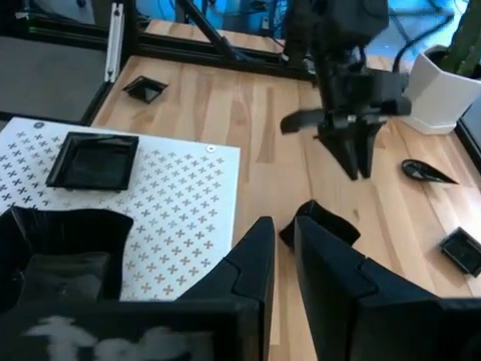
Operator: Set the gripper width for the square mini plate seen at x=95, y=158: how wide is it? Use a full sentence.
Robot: The span of the square mini plate seen at x=95, y=158 from edge to edge is 6.2 cm.
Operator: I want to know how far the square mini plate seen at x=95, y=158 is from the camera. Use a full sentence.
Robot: The picture puts the square mini plate seen at x=95, y=158 at a depth of 28.9 cm.
